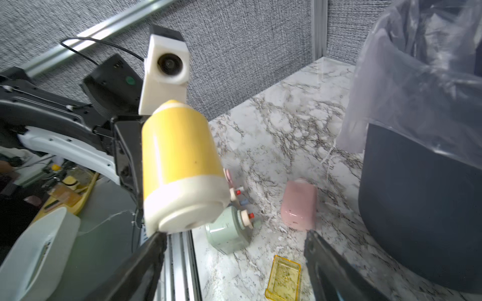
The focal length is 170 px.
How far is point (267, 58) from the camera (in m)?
0.720
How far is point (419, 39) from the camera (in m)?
0.184
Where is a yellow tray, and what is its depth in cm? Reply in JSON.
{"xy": [74, 210], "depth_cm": 59.8}
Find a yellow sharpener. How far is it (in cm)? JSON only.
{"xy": [285, 276], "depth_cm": 29.5}
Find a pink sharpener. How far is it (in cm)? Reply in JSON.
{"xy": [300, 197], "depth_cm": 29.4}
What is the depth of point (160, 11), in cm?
52.7
